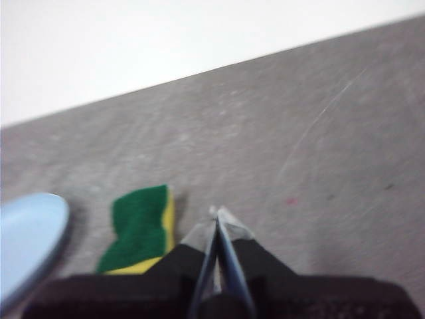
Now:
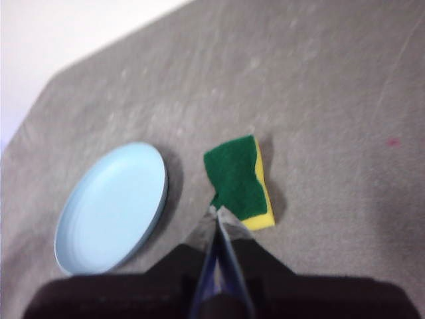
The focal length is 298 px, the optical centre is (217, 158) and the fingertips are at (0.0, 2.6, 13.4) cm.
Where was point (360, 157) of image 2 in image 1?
[263, 212]
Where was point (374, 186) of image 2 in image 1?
[274, 235]
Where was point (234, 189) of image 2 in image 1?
[136, 232]
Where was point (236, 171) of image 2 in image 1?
[142, 216]
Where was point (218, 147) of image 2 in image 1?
[129, 194]
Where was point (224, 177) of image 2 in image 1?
[129, 221]
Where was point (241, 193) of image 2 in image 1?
[142, 236]
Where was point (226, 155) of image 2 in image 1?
[135, 201]
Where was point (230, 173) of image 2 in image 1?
[136, 218]
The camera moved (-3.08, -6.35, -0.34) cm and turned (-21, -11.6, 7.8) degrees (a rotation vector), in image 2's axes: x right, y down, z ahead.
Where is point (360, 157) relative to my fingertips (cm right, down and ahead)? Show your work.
In image 1: (263, 212)
Lens distortion: small
With the camera's turn undone = (263, 212) rotated by (21, 11.6, -7.8) degrees = (328, 90)
Shift in y = 90 - 157 = -67 px
Pixels from centre = 90 - 158 = -68 px
Depth = (focal length × move down - pixels from centre × move ahead) / shift = (298 × (-6.35) - (-68) × (-0.34)) / (-67) = (-1892.3 - 23.12) / (-67) = -1915.42 / (-67) = 28.6 cm
Right of the camera = (x - centre x) × depth / focal length = (360 - 217) × 28.6 / 298 = 13.7 cm
Down from the camera = (y - centre y) × depth / focal length = (157 - 158) × 28.6 / 298 = -0.1 cm
From the fingertips = (right, down, depth) - fingertips = (13.7, -0.1, 28.6) - (0.0, 2.6, 13.4) = (13.7, -2.7, 15.2) cm
Between the fingers? no
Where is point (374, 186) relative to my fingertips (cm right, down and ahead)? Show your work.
In image 1: (274, 235)
Lens distortion: small
With the camera's turn undone = (274, 235) rotated by (21, 11.6, -7.8) degrees = (341, 112)
Shift in y = 112 - 186 = -74 px
Pixels from centre = 112 - 158 = -46 px
Depth = (focal length × move down - pixels from centre × move ahead) / shift = (298 × (-6.35) - (-46) × (-0.34)) / (-74) = (-1892.3 - 15.64) / (-74) = -1907.94 / (-74) = 25.8 cm
Right of the camera = (x - centre x) × depth / focal length = (374 - 217) × 25.8 / 298 = 13.6 cm
Down from the camera = (y - centre y) × depth / focal length = (186 - 158) × 25.8 / 298 = 2.4 cm
From the fingertips = (right, down, depth) - fingertips = (13.6, 2.4, 25.8) - (0.0, 2.6, 13.4) = (13.6, -0.2, 12.4) cm
Between the fingers? no
